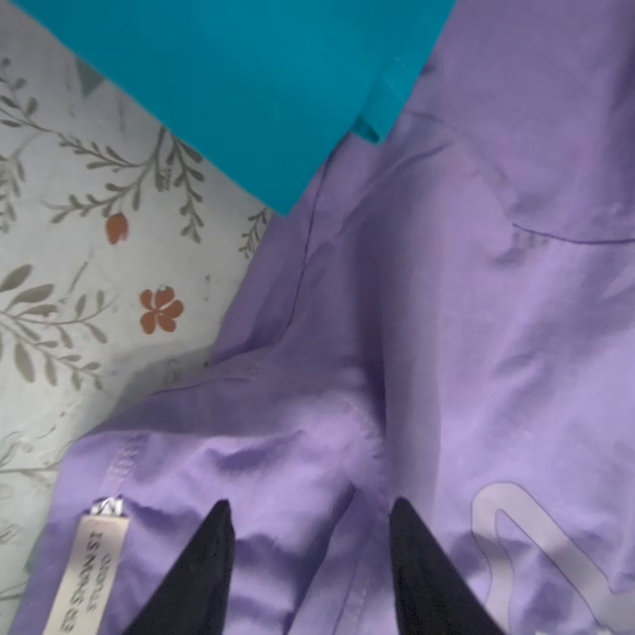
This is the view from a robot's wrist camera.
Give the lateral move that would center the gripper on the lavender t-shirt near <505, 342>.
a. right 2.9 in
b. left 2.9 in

a

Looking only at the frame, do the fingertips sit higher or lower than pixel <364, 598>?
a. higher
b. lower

a

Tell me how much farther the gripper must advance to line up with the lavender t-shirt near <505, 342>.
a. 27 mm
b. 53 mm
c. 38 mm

b

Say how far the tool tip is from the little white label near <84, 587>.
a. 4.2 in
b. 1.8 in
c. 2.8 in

a

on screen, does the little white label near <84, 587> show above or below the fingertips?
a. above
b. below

b

